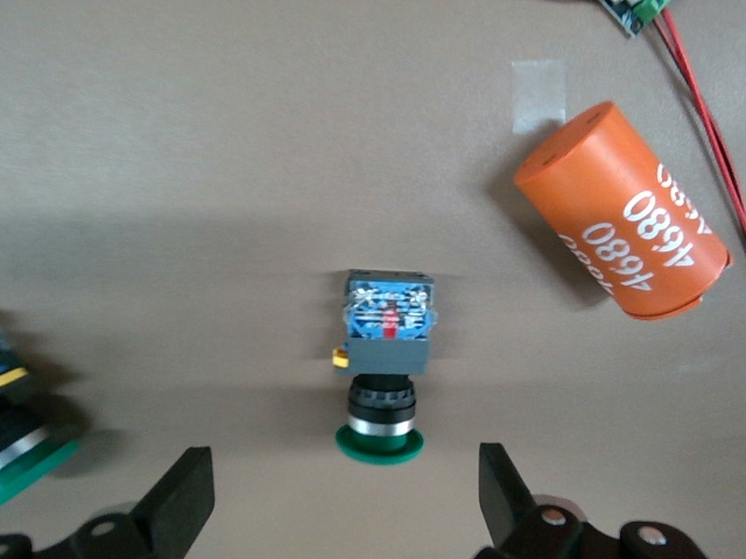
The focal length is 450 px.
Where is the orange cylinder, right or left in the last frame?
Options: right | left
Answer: right
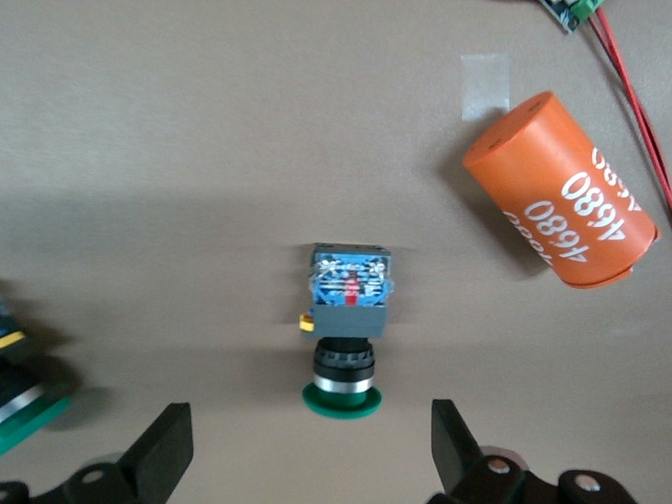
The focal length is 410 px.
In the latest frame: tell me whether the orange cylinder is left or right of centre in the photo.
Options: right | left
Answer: right
